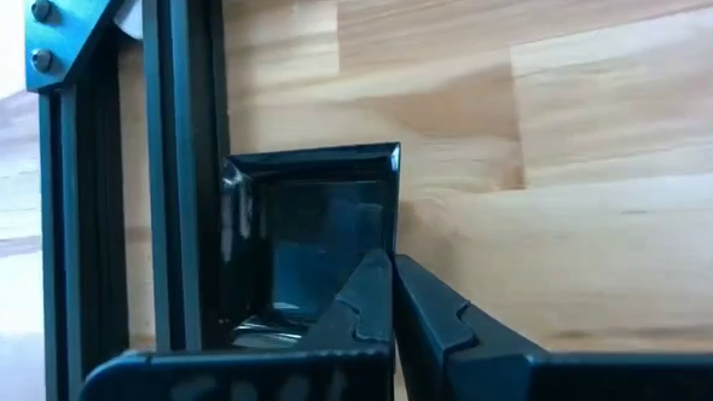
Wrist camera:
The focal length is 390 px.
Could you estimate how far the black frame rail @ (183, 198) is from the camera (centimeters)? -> Approximately 13.1 cm.
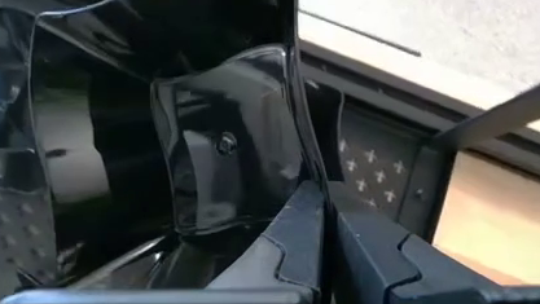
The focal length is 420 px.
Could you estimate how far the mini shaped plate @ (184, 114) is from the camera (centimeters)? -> Approximately 14.4 cm.
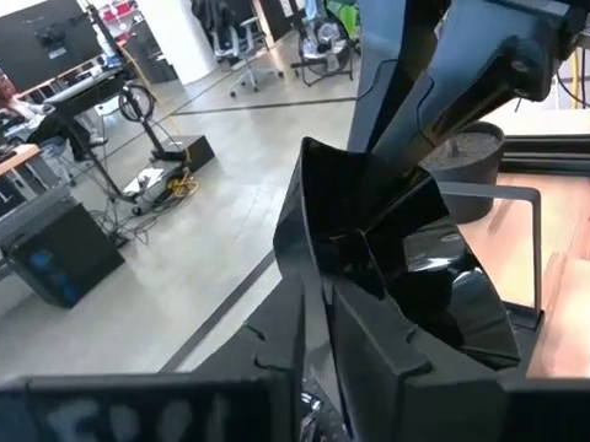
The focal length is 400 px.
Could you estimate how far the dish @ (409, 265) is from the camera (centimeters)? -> Approximately 16.8 cm.
